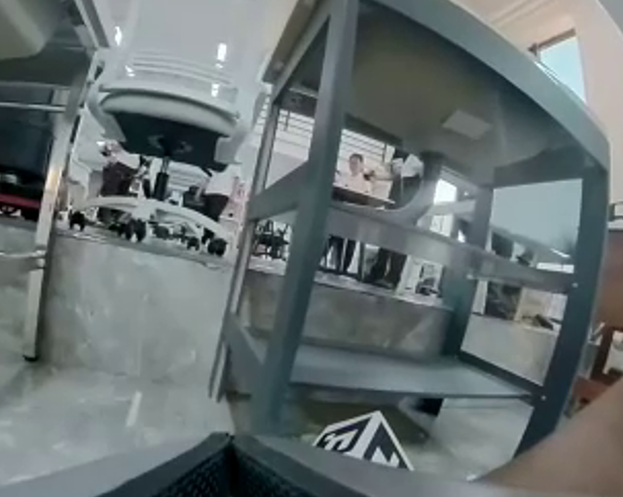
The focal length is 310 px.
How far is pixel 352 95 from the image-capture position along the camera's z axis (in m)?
0.551

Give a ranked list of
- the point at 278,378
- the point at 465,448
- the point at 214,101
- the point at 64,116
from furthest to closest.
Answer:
the point at 214,101 > the point at 465,448 > the point at 64,116 > the point at 278,378

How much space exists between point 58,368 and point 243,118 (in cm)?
84.4

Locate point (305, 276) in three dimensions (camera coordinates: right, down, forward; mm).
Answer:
(-6, 28, 322)

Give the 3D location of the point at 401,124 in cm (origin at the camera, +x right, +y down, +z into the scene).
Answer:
(18.5, -24.6, 62.0)

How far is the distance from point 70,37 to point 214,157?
0.614 m

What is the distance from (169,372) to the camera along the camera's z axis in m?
0.621

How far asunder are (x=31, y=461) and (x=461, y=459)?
841 millimetres

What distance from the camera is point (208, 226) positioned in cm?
99.1

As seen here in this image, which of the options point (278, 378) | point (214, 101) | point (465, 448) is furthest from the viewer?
point (214, 101)

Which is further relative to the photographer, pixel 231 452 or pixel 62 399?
pixel 62 399

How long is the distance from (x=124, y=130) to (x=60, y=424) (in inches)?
34.91

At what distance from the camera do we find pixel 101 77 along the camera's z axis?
73.4 cm

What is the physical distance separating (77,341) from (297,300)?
0.563 metres

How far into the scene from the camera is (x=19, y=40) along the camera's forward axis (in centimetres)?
34.4

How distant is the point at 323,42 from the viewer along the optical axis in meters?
0.445

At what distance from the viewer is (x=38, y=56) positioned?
0.470m

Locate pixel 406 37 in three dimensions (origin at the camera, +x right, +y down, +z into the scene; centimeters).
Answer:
(13.9, -28.3, 39.5)

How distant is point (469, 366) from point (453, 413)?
23.5 centimetres

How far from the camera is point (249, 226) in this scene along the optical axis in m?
0.637

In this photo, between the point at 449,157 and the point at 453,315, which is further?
the point at 453,315

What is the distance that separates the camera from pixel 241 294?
2.150 ft

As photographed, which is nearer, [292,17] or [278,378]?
[278,378]
